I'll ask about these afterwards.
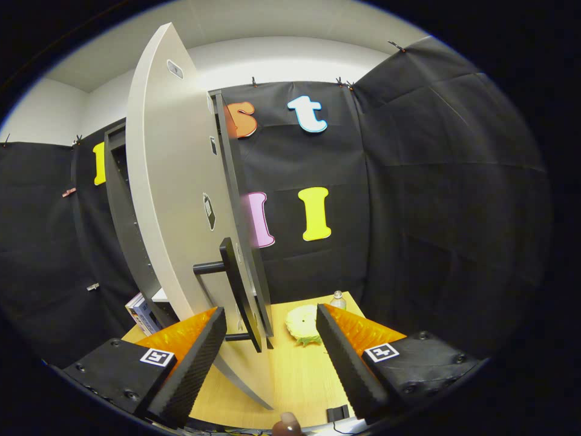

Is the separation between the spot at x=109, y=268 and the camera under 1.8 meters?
yes

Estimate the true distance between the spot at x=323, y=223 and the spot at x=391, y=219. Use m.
0.356 meters

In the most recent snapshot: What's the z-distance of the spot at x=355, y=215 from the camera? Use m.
1.035 meters

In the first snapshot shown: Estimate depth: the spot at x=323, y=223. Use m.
1.016 meters

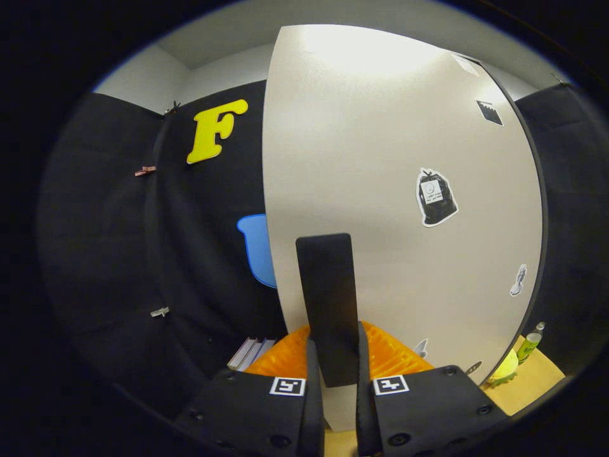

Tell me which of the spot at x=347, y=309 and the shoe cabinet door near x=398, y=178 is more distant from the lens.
the shoe cabinet door near x=398, y=178

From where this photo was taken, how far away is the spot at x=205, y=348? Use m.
0.718 meters

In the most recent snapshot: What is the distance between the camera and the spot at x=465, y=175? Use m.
0.131 meters

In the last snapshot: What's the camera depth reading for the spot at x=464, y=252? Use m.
0.137 meters

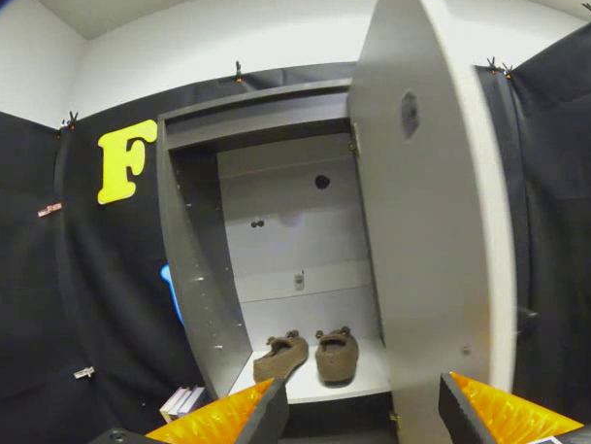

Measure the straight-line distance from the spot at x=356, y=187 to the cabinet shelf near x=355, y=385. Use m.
0.521 meters

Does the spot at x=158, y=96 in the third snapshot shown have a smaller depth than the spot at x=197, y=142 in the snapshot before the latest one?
no

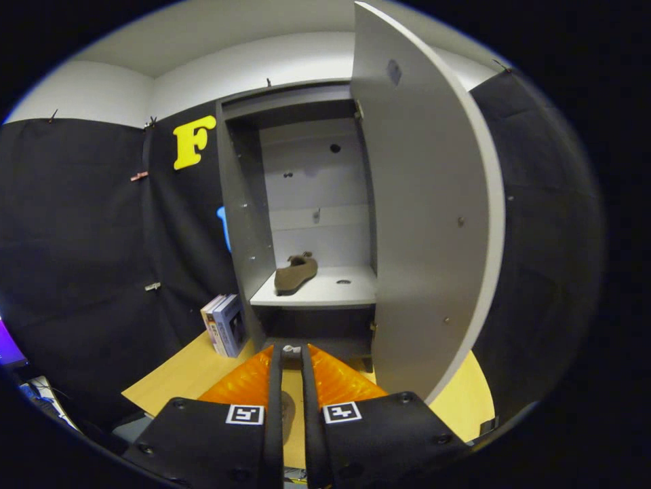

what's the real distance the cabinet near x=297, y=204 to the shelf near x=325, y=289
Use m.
0.362 meters

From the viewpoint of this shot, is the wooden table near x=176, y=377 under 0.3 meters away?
no

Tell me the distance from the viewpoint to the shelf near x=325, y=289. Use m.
0.586 meters

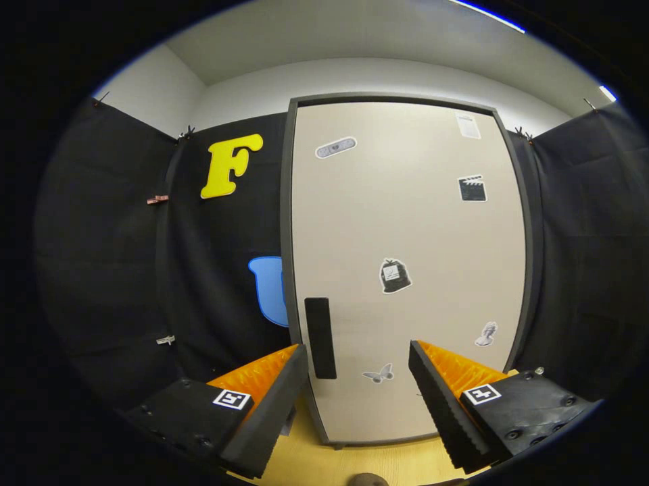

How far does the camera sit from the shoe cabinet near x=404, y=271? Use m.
0.263 meters

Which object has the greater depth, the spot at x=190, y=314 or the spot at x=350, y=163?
the spot at x=190, y=314

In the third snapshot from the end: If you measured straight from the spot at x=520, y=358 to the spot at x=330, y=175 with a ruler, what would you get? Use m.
1.095 meters

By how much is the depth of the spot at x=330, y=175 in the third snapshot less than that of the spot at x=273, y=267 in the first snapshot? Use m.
0.228 meters

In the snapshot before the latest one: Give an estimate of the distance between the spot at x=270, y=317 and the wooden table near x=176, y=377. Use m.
0.428 meters

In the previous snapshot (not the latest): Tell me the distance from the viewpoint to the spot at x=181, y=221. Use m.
0.893 meters

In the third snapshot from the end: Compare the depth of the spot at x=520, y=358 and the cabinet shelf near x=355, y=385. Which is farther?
the spot at x=520, y=358

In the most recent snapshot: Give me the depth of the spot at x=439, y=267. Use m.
0.254 meters

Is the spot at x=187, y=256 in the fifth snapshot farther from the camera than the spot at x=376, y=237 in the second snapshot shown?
yes

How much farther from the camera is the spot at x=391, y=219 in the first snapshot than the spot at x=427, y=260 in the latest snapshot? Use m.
0.658 meters

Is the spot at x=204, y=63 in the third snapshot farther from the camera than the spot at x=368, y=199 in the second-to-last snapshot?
yes

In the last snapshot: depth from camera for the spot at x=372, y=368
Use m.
0.269 meters

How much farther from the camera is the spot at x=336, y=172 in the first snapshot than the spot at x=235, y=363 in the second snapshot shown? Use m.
0.626 meters

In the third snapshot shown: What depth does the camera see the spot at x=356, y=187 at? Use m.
0.777 meters

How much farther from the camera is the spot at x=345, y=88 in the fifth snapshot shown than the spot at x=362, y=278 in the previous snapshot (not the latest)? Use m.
0.139 meters

